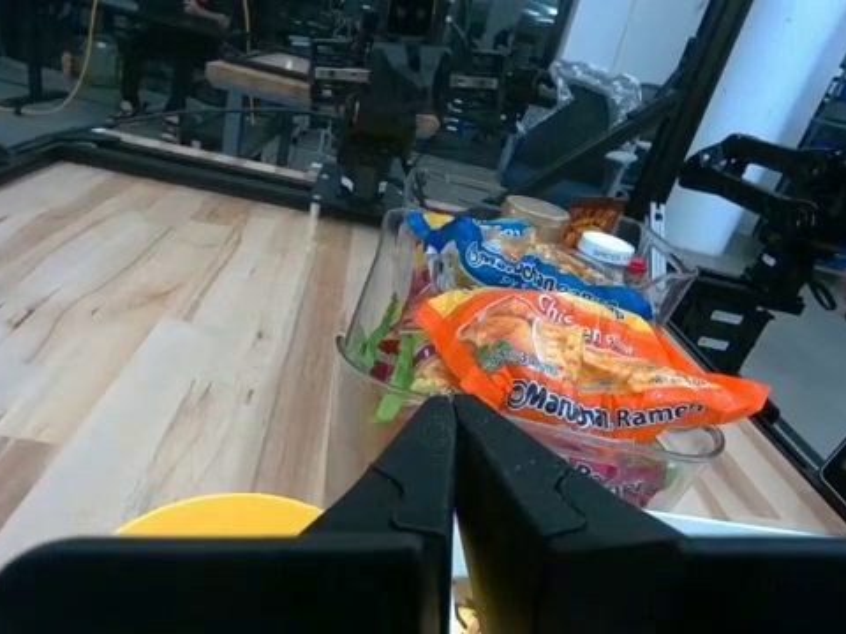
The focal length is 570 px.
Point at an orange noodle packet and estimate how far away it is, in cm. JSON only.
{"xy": [561, 358], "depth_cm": 26.1}
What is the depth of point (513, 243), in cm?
35.1
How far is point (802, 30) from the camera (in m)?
3.083
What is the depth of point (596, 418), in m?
0.248
